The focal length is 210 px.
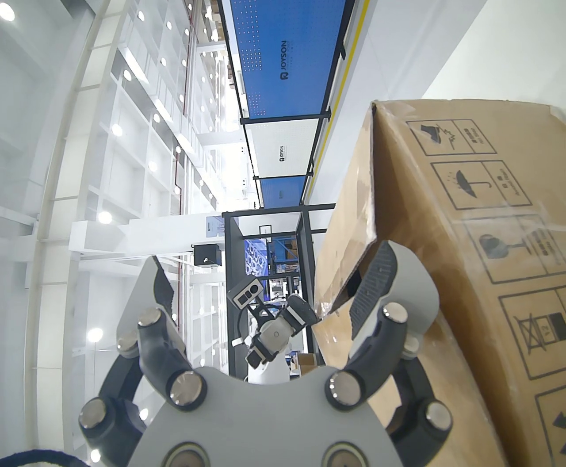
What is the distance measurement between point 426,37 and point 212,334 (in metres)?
6.232

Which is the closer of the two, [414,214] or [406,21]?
[414,214]

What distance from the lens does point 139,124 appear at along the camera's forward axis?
424.2 cm

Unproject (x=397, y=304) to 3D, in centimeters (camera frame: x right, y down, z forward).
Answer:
(4.3, 2.5, 7.5)

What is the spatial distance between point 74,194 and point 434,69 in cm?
388.5

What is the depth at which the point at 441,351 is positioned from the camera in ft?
0.318

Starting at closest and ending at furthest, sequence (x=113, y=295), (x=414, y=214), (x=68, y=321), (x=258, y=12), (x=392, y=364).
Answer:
1. (x=392, y=364)
2. (x=414, y=214)
3. (x=258, y=12)
4. (x=68, y=321)
5. (x=113, y=295)

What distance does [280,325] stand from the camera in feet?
1.204

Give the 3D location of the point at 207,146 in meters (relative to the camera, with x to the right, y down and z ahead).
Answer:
(-1.901, -2.411, 5.726)

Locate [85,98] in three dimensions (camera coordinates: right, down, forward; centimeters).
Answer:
(-290.6, -209.3, 299.6)

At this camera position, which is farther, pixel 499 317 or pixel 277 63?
pixel 277 63

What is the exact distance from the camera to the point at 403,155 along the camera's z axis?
11.6 centimetres

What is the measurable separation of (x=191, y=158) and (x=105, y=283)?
353.5 centimetres

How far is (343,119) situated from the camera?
2.108m

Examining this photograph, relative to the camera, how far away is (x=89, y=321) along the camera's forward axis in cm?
297.6

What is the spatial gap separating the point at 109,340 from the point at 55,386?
100.4 cm

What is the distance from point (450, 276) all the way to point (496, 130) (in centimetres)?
10.8

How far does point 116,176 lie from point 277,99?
10.821 ft

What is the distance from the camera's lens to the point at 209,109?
5884 millimetres

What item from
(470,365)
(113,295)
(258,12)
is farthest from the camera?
(113,295)

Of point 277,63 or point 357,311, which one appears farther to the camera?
point 277,63

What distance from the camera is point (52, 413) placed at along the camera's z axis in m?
2.205

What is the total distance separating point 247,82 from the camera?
192.8cm
